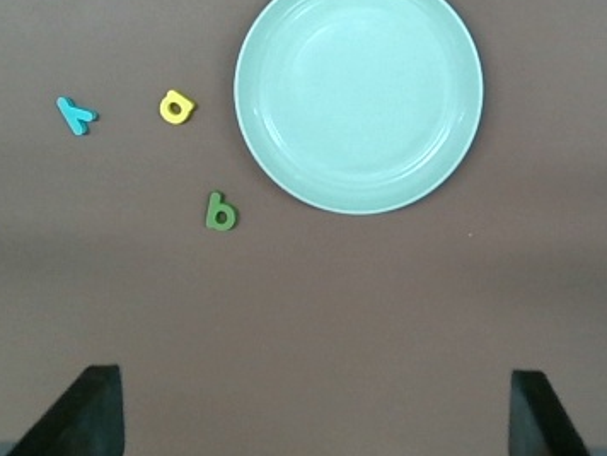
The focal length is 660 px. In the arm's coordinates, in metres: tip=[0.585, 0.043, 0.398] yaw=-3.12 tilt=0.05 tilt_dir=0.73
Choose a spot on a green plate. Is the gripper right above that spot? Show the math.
Green plate: at (358, 89)
Going straight down, the gripper lands at: (365, 146)
Gap right in the picture ≈ -0.005 m
Gap up in the picture ≈ 0.048 m
Picture right, in the arm's axes = (cos(yaw), sin(yaw)) = (cos(-3.12), sin(-3.12)) = (-1.000, -0.022)
Picture up, in the arm's axes = (-sin(yaw), cos(yaw)) = (0.022, -1.000)
Move = gap right * picture right + gap up * picture up = -0.005 * (-1.000, -0.022) + 0.048 * (0.022, -1.000) = (0.006, -0.048) m
Target = tip + move = (0.585, 0.043) + (0.006, -0.048) = (0.591, -0.005) m
Distance to move = sqrt(0.006^2 + (-0.048)^2) = 0.048 m
Lined up (within 0.02 m)? 0.048 >= 0.02, so no
